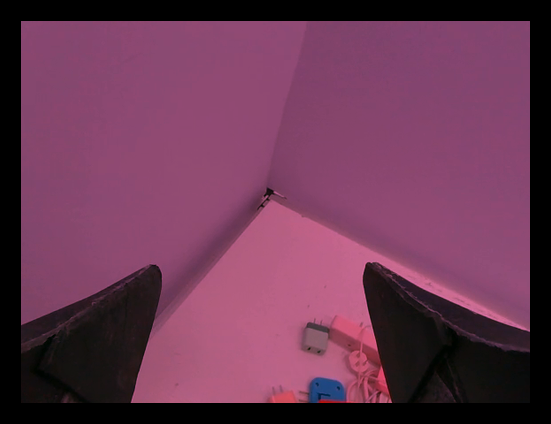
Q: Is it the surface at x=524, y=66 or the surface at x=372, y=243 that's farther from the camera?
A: the surface at x=372, y=243
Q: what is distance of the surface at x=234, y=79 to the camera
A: 20.2 inches
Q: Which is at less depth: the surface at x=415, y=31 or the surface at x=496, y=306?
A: the surface at x=415, y=31
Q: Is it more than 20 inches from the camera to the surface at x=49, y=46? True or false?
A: false
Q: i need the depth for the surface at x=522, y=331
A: 2.9 inches
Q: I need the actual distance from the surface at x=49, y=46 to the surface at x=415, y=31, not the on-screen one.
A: 21.2 inches
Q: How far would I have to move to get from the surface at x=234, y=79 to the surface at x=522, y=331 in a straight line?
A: 19.9 inches
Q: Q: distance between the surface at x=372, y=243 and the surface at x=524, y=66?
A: 18.3 inches
